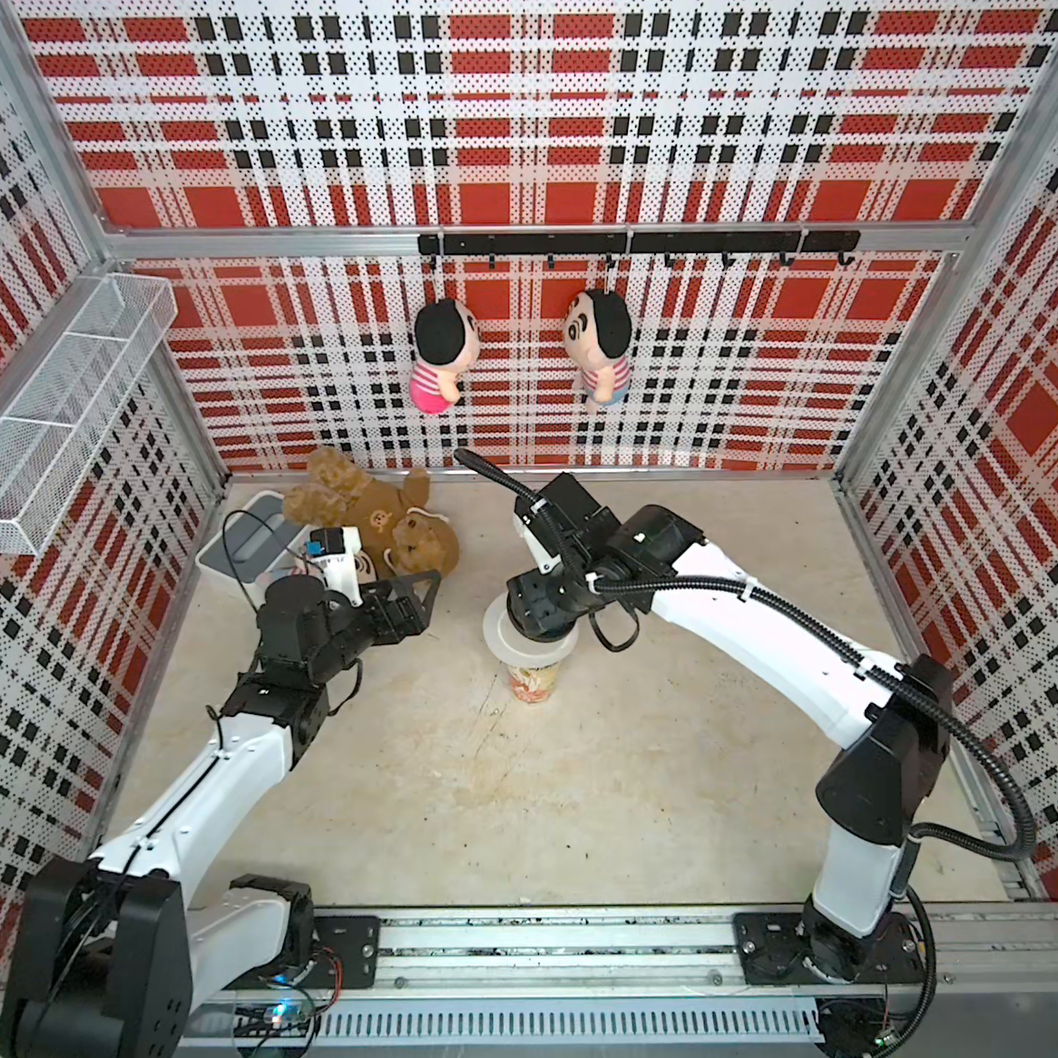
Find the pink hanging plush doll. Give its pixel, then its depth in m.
(449, 339), 0.939 m
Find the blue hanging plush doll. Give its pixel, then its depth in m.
(597, 323), 0.934 m
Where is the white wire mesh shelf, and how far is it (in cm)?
(116, 325), 90.0 cm
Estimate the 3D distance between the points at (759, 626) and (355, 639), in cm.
41.7
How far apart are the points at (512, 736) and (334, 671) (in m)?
0.320
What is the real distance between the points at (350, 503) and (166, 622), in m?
0.362
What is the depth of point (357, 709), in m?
0.946
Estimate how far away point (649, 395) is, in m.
1.174
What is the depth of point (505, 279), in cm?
98.6
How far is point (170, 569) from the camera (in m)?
1.122
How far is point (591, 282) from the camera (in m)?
0.996
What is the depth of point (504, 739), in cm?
91.4
